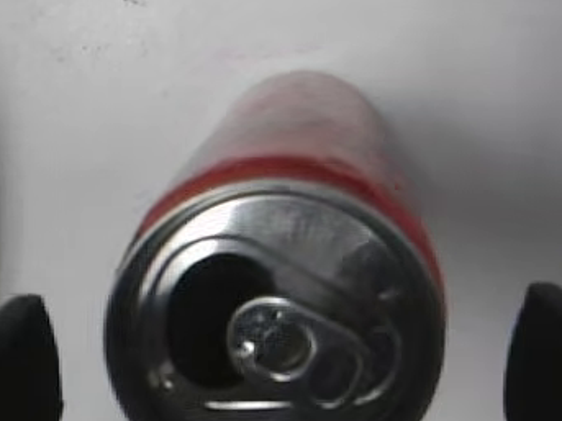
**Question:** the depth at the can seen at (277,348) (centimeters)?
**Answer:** 12.7 centimeters

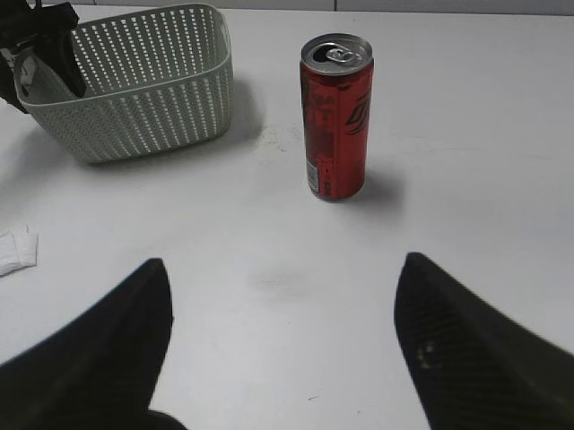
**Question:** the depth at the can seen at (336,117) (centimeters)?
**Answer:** 32.3 centimeters

